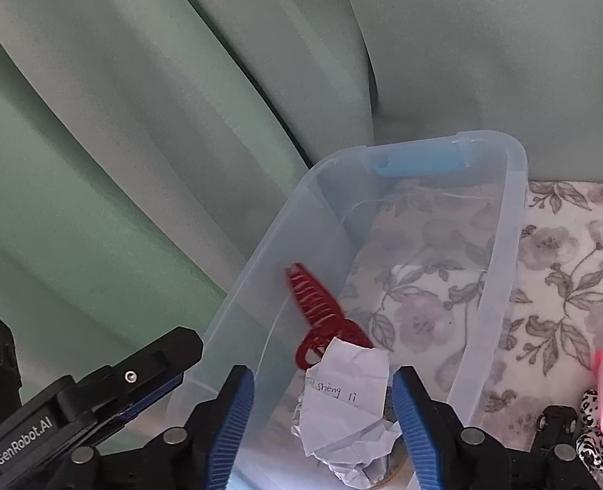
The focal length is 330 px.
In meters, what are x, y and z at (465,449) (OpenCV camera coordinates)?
(0.042, 0.051, 0.064)

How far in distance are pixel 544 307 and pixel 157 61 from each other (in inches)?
17.02

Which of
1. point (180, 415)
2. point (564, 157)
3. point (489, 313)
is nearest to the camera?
point (489, 313)

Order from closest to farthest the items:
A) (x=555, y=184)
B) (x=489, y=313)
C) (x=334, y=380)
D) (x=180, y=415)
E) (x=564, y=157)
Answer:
(x=489, y=313) < (x=334, y=380) < (x=180, y=415) < (x=564, y=157) < (x=555, y=184)

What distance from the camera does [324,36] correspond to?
291 millimetres

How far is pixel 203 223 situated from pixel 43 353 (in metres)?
0.24

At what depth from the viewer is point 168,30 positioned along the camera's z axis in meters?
0.24

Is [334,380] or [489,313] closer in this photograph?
[489,313]

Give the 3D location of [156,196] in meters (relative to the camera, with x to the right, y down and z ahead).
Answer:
(-0.125, -0.044, 0.263)

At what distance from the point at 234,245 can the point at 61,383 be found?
26.8 centimetres

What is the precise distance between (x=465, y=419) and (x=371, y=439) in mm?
75

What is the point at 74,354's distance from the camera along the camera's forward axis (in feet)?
1.00

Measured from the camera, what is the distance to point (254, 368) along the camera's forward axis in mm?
275

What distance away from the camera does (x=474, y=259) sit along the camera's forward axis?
0.34 metres

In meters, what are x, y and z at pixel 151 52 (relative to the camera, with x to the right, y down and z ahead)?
(-0.138, -0.181, 0.243)

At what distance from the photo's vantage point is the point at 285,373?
1.121 ft

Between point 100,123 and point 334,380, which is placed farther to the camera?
point 100,123

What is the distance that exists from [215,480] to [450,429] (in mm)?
65

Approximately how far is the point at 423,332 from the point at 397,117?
0.811ft

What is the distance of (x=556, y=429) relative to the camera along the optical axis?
16.5 centimetres

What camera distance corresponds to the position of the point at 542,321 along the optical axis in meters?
0.25

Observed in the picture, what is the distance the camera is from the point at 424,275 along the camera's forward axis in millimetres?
367

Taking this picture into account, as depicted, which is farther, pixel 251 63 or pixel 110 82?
pixel 251 63
